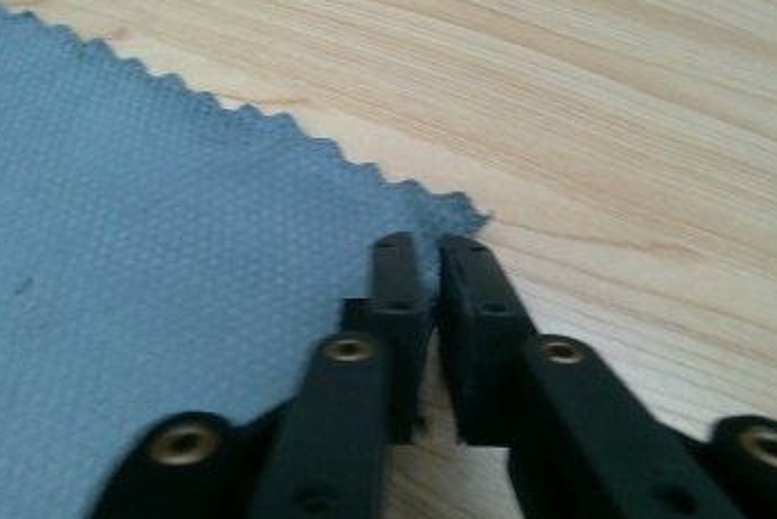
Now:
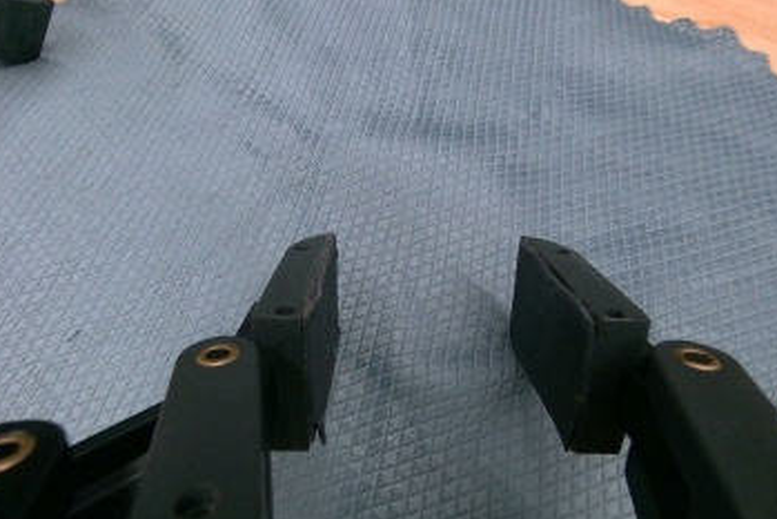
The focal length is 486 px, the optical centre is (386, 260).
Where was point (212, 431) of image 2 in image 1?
on the gripper
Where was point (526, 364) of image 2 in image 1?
on the gripper
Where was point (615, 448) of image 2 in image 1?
on the gripper
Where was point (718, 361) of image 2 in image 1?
on the gripper
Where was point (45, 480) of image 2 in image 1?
on the gripper
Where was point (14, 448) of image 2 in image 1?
on the gripper
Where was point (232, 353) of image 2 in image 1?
on the gripper
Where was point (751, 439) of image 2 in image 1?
on the gripper
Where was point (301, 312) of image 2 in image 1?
on the gripper
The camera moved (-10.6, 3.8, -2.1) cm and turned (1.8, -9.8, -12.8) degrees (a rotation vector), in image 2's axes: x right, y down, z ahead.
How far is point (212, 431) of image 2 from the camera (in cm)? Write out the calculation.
Match in image 1: it moves with the camera, so can't triangulate
Depth ≈ 5.2 cm
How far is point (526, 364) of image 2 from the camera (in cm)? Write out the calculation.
Match in image 1: it moves with the camera, so can't triangulate
Depth ≈ 8.9 cm
